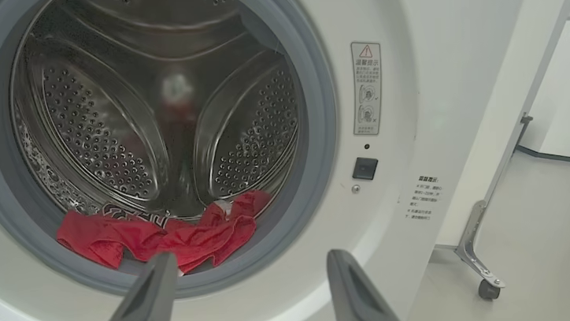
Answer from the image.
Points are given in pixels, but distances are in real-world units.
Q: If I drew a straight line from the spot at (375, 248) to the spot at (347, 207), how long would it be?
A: 54mm
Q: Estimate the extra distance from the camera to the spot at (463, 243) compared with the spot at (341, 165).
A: 802mm
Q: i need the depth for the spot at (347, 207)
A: 393mm
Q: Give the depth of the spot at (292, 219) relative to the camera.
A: 392mm
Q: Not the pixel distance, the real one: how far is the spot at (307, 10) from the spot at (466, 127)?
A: 180mm
